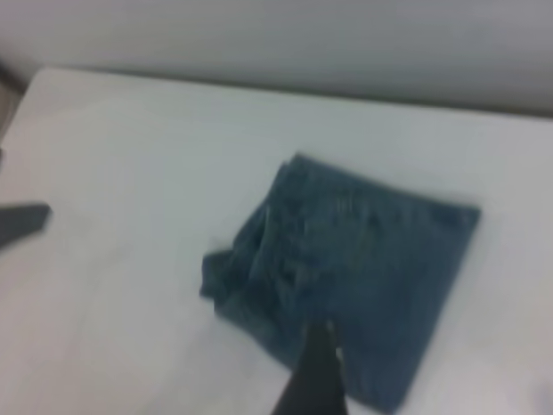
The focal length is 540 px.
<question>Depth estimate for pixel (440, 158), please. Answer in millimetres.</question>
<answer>618 millimetres</answer>
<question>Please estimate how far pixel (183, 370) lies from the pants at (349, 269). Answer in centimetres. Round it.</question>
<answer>24 centimetres</answer>
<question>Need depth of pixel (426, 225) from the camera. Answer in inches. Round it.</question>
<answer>23 inches</answer>
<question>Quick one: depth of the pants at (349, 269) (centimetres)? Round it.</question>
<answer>61 centimetres</answer>
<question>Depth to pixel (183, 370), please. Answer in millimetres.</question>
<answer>670 millimetres</answer>
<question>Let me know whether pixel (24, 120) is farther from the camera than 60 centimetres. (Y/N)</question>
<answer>Y</answer>
